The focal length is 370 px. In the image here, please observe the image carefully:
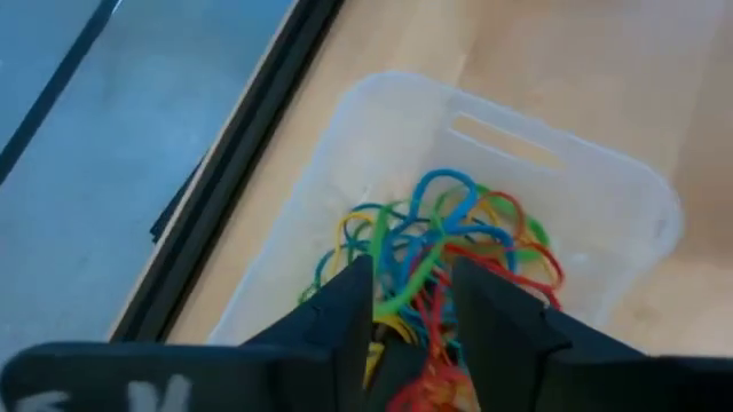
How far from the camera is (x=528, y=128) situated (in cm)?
22.9

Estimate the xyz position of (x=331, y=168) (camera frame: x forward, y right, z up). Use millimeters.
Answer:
(233, -24, 26)

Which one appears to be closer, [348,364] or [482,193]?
[348,364]

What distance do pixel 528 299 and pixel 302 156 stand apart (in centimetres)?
18.5

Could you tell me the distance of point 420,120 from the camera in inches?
9.31

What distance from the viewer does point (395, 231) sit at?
20.0cm

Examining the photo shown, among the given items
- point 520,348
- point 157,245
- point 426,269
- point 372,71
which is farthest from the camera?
point 372,71

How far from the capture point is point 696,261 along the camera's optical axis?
0.20 m

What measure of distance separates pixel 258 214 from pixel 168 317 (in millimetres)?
79

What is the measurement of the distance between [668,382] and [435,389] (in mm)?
135

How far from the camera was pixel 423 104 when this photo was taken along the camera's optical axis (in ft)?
0.78

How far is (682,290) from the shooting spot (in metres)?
0.20

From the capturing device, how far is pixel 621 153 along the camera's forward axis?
221 millimetres

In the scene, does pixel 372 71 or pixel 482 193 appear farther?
pixel 372 71

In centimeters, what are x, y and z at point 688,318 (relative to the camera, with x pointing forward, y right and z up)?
(19.5, 17.0, -5.8)

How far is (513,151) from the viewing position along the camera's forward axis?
226mm

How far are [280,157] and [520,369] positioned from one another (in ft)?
0.66
